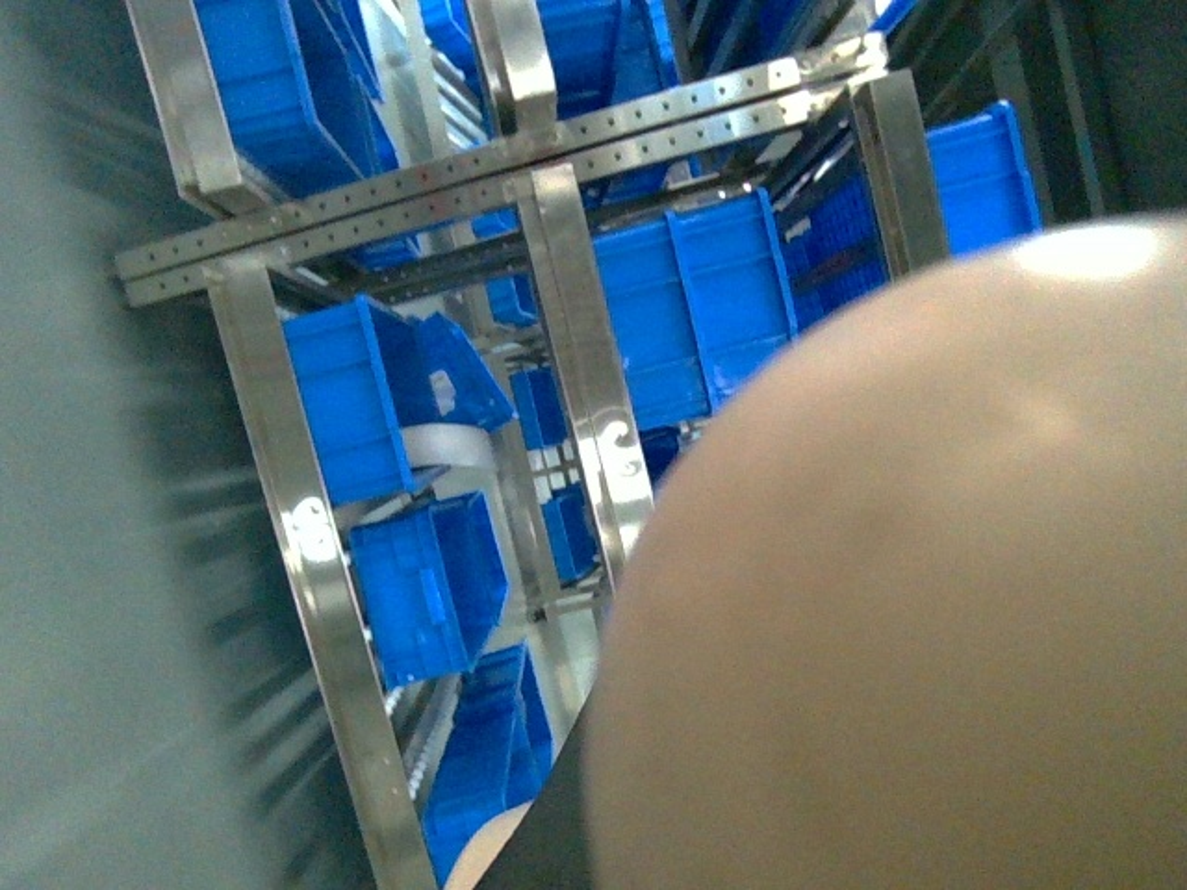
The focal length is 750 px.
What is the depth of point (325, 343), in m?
1.259
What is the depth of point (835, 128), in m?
1.240
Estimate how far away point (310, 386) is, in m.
1.259
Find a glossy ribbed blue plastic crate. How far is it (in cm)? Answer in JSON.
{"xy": [377, 371], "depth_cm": 123.6}
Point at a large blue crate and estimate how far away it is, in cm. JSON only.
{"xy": [427, 564], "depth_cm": 137.1}
